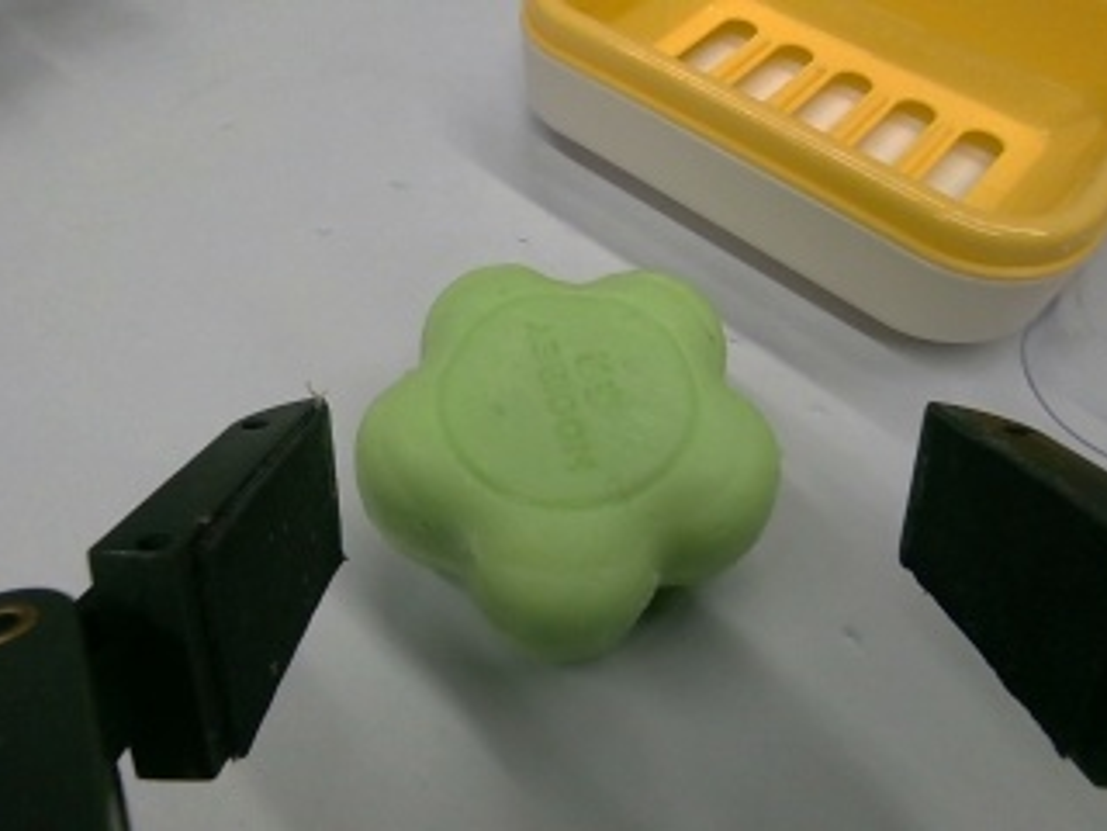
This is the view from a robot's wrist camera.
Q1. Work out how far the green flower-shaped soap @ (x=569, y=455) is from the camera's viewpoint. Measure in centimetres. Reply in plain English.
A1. From the viewpoint of this photo, the green flower-shaped soap @ (x=569, y=455) is 10.5 centimetres away.

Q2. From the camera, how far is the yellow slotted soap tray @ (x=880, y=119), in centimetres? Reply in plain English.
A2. The camera is separated from the yellow slotted soap tray @ (x=880, y=119) by 18.3 centimetres.

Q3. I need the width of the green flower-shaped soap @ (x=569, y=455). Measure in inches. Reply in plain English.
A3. To fit around the green flower-shaped soap @ (x=569, y=455), the fingers should spread 2.4 inches.

